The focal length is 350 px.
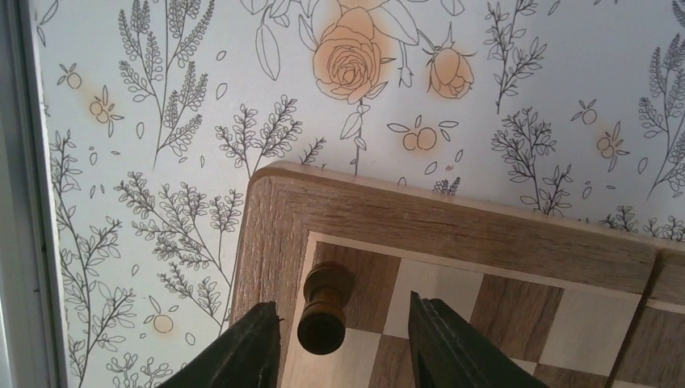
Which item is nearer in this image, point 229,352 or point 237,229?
point 229,352

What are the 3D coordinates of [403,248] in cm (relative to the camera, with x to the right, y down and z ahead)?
(2.1, 1.8, 12.1)

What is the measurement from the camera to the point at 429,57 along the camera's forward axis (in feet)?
0.43

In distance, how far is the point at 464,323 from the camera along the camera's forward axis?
0.08 metres

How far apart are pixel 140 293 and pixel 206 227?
4.5cm

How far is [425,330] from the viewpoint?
0.277 feet

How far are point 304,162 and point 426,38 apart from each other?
67 mm

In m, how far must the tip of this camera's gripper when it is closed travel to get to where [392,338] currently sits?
0.04

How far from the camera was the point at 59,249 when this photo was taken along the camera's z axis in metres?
0.15

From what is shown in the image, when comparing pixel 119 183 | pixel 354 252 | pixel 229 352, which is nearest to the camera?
pixel 229 352

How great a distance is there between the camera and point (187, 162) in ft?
0.46

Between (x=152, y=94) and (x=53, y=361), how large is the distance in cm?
14.7

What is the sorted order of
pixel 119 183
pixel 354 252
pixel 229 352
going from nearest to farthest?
pixel 229 352
pixel 354 252
pixel 119 183

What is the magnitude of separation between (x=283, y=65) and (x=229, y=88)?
23 millimetres

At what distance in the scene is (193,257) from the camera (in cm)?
15.0

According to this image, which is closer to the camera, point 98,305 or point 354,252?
point 354,252

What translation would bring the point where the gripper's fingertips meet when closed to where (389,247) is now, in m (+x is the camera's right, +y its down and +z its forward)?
(0.014, -0.016, 0.026)

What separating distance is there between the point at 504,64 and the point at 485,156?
0.04 meters

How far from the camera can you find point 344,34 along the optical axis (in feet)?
0.43

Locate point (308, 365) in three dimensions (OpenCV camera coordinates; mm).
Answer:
(-14, 64, 131)

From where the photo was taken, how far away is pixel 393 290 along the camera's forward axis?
0.12 meters

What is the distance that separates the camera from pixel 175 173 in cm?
14.2

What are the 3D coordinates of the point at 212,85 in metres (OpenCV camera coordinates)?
(-0.051, -0.044, 0.135)

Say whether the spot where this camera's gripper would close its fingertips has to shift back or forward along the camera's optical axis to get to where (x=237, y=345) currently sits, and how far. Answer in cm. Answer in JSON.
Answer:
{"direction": "back", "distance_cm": 2.8}

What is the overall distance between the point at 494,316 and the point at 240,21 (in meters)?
0.14

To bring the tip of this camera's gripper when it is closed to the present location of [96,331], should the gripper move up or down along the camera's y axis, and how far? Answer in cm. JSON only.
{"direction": "down", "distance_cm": 2.8}
